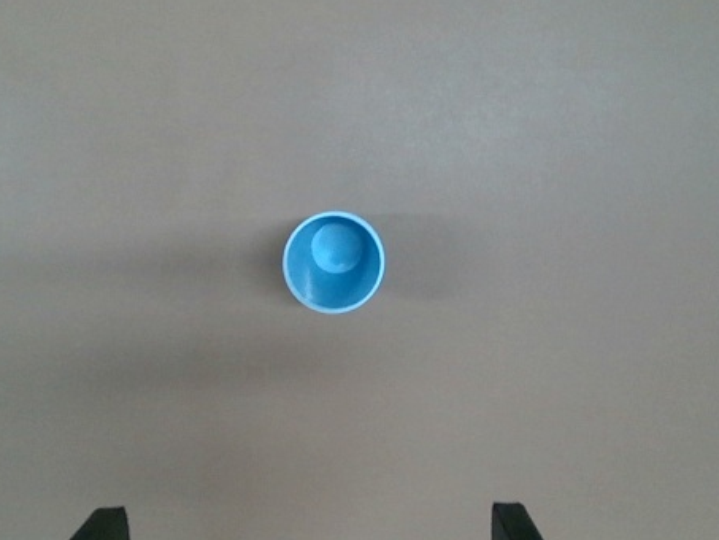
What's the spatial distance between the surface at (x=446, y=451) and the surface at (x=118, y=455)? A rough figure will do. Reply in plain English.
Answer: Straight-line distance, the surface at (x=446, y=451) to the surface at (x=118, y=455): 33 centimetres.
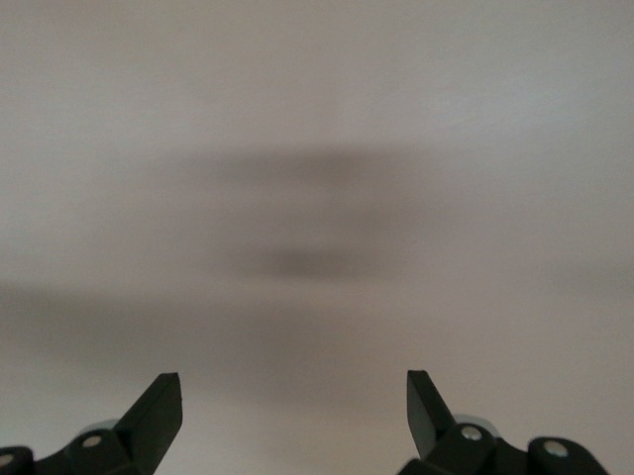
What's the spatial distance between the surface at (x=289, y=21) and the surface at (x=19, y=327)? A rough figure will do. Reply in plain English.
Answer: Straight-line distance, the surface at (x=289, y=21) to the surface at (x=19, y=327): 53 centimetres.
